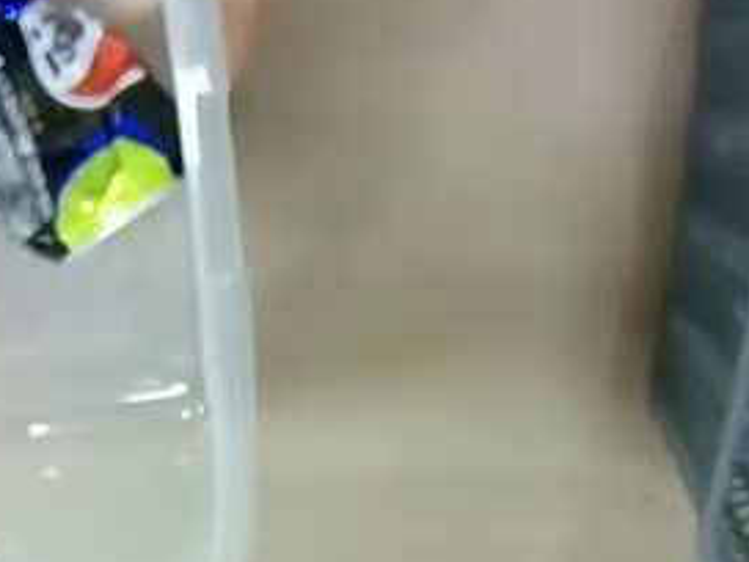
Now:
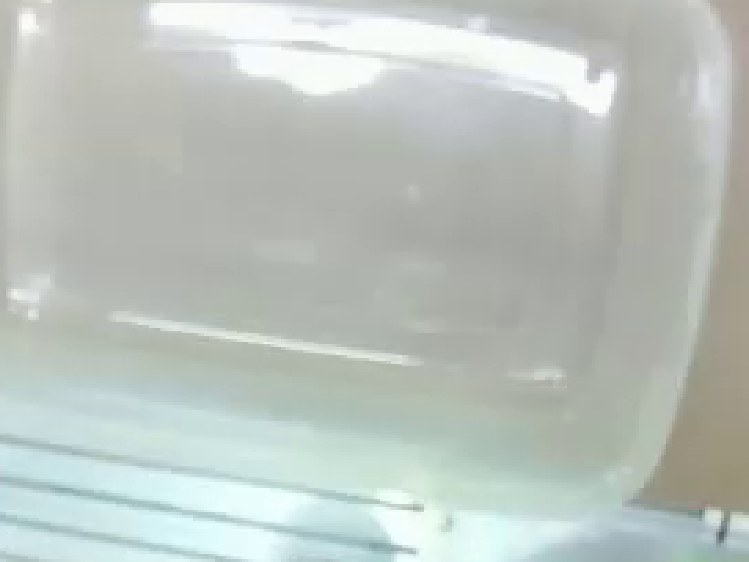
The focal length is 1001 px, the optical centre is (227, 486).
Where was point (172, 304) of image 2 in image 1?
out of view
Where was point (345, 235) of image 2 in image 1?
out of view
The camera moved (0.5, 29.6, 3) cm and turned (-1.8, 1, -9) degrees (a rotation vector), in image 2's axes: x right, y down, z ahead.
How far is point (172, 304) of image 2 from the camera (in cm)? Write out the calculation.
Same point in image 1: out of view, so can't triangulate
Depth ≈ 46.7 cm
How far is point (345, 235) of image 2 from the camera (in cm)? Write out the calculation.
Same point in image 1: out of view, so can't triangulate
Depth ≈ 43.8 cm
